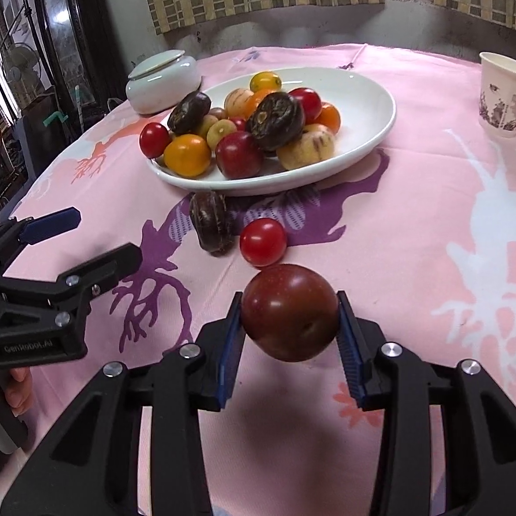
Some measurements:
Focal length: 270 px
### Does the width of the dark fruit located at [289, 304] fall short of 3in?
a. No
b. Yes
b. Yes

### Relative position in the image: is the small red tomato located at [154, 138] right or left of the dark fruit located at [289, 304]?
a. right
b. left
b. left

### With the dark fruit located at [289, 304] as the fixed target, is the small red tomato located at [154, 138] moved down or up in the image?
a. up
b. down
b. down

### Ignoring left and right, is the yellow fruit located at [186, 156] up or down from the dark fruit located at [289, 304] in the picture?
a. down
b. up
b. up

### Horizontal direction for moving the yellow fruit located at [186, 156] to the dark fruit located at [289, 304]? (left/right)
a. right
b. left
a. right

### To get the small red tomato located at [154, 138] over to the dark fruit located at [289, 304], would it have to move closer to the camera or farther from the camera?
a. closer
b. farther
a. closer

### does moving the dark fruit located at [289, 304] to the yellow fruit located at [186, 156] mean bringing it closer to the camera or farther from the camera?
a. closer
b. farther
b. farther

